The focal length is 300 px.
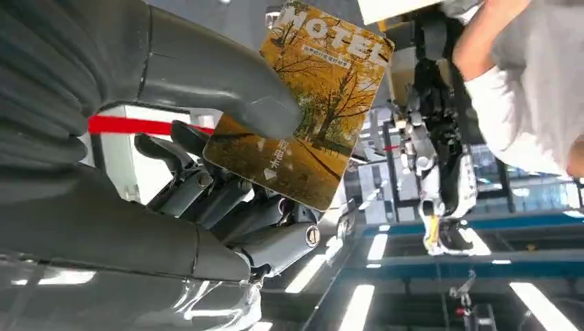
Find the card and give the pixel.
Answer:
(310,104)

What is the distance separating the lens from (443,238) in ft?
6.657
